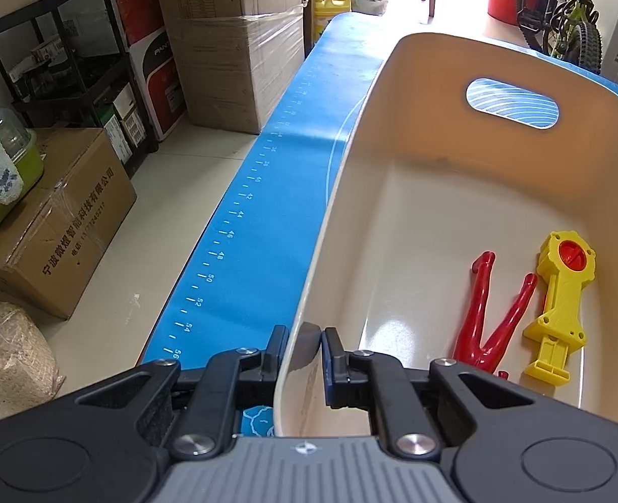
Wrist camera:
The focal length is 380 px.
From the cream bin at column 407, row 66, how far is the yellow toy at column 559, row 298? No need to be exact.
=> 19 centimetres
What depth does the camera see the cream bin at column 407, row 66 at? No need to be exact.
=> 24 centimetres
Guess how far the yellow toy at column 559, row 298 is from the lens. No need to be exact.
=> 21 centimetres
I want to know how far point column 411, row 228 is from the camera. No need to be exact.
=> 27 centimetres
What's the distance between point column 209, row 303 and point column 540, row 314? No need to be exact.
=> 23 centimetres
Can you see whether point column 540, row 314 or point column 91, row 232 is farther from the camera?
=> point column 91, row 232
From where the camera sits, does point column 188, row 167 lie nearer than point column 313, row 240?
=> no
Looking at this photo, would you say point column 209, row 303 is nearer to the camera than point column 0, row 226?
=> yes
